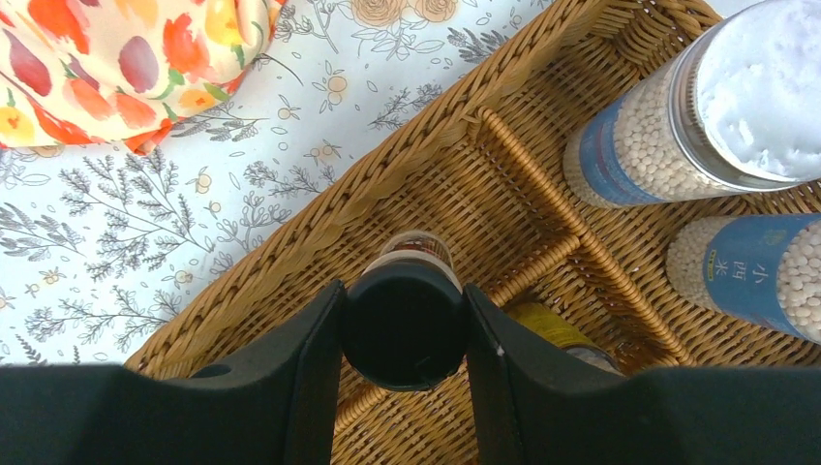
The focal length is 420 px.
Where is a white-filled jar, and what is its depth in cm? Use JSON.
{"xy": [743, 261], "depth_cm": 20.2}
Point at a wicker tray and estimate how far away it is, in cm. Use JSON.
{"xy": [460, 179], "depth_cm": 27.7}
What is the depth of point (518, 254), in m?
0.28
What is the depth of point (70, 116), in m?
0.26
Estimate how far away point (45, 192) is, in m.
0.29
